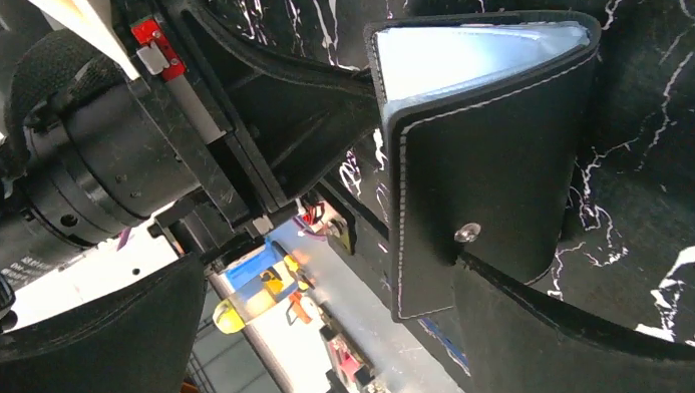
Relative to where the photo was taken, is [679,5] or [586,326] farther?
[679,5]

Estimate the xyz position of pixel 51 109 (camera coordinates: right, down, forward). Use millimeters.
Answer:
(-111, -33, 159)

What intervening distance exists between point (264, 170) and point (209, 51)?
5.3 centimetres

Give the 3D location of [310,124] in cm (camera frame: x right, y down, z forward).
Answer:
(-1.7, -3.3, 20.0)

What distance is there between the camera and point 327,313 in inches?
31.24

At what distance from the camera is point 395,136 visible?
0.365ft

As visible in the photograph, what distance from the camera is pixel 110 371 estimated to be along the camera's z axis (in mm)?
82

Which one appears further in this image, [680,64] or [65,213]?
[65,213]

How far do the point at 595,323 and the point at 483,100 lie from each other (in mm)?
57

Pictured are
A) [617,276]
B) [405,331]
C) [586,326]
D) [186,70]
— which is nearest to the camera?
[586,326]

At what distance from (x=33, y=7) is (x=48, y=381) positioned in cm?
34.9

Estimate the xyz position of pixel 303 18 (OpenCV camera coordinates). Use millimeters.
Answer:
(-28, -110, 269)

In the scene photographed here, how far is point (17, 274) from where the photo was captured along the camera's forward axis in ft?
0.543

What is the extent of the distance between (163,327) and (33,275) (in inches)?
4.10

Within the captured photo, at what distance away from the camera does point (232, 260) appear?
0.413m

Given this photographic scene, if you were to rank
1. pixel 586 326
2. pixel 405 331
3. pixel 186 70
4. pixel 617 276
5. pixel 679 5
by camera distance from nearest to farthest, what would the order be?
pixel 586 326 < pixel 679 5 < pixel 186 70 < pixel 617 276 < pixel 405 331

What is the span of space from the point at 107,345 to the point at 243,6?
0.312 m

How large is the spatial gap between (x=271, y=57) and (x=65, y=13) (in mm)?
75

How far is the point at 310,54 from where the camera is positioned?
0.286m

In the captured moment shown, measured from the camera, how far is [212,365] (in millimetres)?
2164

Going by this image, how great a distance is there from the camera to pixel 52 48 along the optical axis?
14.0 centimetres

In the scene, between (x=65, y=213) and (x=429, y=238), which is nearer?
(x=429, y=238)

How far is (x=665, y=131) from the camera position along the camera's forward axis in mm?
129
